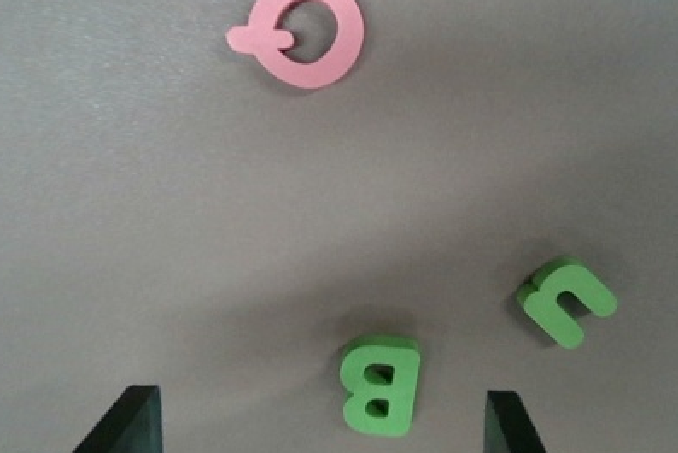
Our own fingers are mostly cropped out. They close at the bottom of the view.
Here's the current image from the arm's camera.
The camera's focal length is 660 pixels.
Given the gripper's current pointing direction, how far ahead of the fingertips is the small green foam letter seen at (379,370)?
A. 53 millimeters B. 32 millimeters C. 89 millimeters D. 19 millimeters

A

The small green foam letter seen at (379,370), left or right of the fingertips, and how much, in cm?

Right 1.6 centimeters

